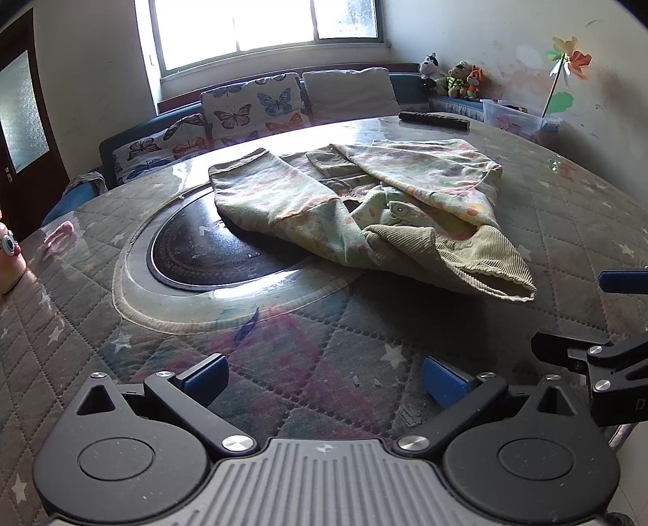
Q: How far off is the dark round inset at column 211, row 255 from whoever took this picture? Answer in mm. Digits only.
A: 263
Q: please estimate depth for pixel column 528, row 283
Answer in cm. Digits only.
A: 13.3
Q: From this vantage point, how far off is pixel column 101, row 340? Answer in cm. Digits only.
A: 18.9
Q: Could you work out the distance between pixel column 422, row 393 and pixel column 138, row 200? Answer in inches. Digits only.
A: 19.0
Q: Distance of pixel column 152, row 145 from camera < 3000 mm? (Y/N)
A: Y
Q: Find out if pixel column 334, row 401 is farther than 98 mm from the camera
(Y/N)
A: Y
